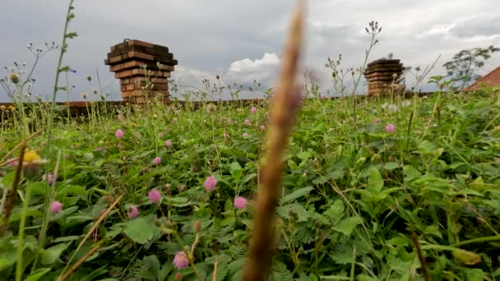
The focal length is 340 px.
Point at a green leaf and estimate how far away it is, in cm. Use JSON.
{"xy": [140, 230], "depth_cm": 44.7}
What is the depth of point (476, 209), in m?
0.49
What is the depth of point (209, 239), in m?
0.48
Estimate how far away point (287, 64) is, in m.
0.12
